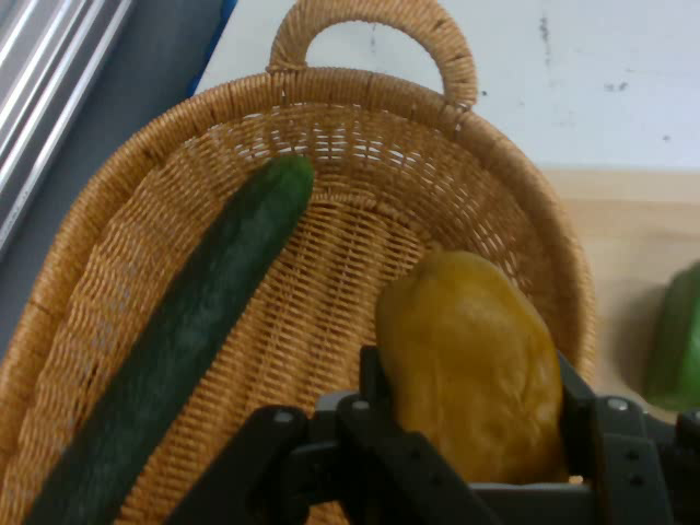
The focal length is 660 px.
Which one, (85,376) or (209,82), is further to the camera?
(209,82)

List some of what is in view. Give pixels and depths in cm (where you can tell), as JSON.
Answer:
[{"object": "cucumber", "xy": [175, 349]}, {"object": "orange-yellow pepper", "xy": [474, 361], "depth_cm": 14.3}, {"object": "woven basket", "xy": [361, 219], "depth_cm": 39.6}]

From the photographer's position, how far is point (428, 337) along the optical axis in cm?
14.6

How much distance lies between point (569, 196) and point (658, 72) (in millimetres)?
105

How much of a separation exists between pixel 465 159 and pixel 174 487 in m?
0.235

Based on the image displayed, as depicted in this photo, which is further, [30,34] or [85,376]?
[30,34]

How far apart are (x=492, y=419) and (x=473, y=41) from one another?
1.154 ft

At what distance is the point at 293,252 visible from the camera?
0.393m

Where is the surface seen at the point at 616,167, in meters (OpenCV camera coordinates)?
(0.160, -0.057, 0.403)

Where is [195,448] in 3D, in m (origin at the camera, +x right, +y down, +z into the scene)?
(-0.084, 0.101, 0.359)

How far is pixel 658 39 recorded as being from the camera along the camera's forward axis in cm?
42.9

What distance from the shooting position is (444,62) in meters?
0.330

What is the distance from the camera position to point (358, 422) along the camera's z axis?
12.7 centimetres

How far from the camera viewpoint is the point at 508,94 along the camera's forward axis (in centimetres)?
42.2

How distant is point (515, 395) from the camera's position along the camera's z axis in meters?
0.141

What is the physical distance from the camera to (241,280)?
337 mm

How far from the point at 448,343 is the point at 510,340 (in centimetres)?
1.4

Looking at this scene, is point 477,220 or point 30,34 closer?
point 477,220
